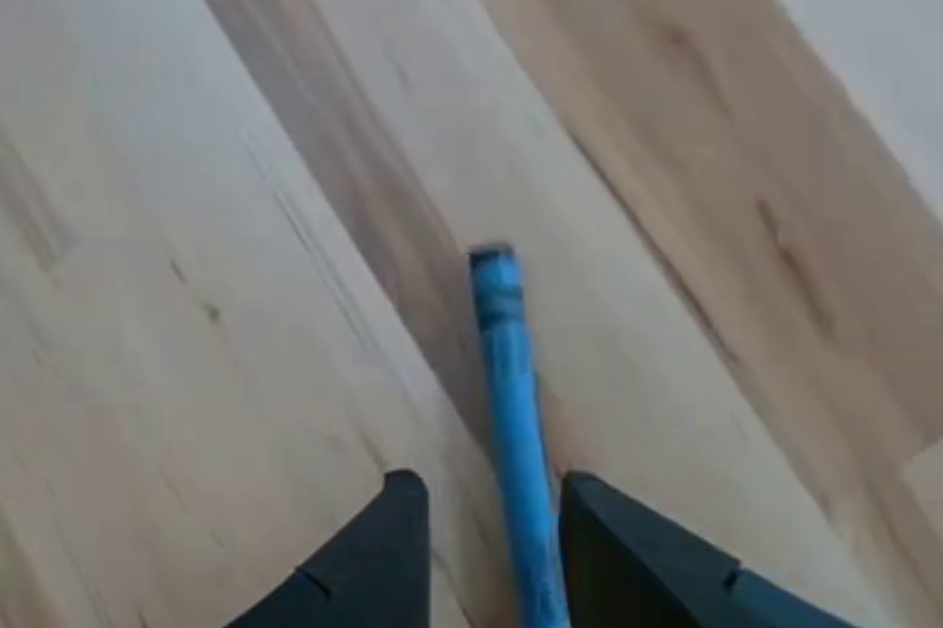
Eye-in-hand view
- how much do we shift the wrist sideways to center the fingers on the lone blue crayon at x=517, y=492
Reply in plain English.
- That's 0.004 metres to the right.
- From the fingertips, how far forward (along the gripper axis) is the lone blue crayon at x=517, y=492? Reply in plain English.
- 0.018 metres forward.
